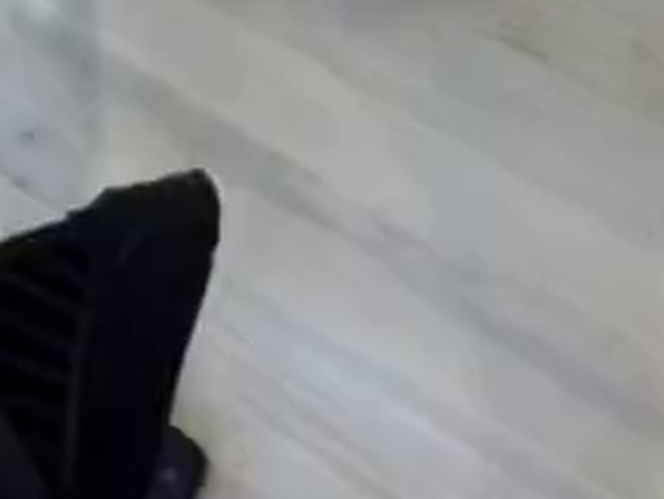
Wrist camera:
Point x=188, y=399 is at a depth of 56.1 cm.
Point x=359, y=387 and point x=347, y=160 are 10.0 cm apart.
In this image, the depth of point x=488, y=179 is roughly 45.4 cm.
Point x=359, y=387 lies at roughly 50.5 cm from the camera.
